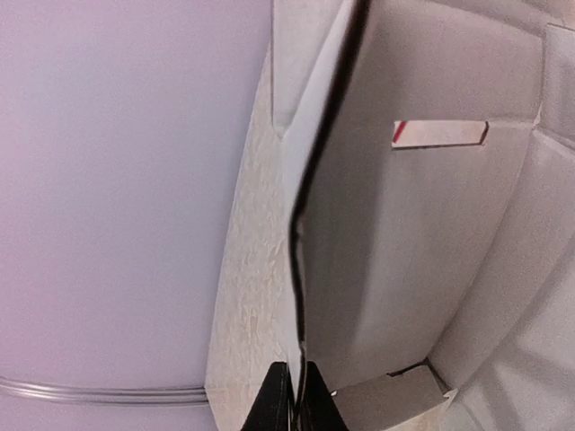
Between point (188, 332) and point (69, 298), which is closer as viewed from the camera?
point (69, 298)

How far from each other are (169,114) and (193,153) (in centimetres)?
8.1

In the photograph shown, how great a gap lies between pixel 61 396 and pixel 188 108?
694 mm

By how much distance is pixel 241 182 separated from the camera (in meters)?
0.528

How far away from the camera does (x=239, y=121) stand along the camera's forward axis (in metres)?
0.537

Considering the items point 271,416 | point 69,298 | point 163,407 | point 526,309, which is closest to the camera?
point 271,416

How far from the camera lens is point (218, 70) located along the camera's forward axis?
49.3 centimetres

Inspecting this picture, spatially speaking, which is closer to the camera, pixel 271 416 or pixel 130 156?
pixel 271 416

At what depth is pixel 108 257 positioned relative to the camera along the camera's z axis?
1.677ft

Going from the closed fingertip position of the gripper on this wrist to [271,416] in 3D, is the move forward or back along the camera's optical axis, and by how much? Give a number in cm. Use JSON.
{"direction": "back", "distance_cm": 3.1}

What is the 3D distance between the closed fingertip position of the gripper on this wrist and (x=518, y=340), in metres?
0.119

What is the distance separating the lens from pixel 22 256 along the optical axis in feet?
1.431

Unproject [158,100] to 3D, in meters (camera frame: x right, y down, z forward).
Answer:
(-0.214, -0.191, 0.469)

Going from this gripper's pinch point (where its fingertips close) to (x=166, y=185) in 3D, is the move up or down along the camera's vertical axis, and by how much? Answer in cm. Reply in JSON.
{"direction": "up", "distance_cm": 10.4}

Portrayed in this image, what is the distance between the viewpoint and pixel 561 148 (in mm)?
96

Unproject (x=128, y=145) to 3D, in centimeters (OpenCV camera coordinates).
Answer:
(-26.4, -11.8, 47.2)

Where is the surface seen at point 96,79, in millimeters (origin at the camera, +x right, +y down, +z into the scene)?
(-310, -220, 415)

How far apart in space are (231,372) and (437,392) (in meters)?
0.429

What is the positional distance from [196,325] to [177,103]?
44.3 centimetres

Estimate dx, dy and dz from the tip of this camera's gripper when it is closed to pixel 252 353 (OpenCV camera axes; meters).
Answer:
(-0.053, 0.143, 0.323)

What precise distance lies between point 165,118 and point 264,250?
0.279m

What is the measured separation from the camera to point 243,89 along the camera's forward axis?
521mm

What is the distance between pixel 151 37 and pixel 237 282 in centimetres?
42.8

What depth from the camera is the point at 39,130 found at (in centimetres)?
39.6

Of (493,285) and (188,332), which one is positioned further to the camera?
(188,332)

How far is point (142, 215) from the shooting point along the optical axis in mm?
517

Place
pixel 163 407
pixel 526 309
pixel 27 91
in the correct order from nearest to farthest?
pixel 526 309 < pixel 27 91 < pixel 163 407
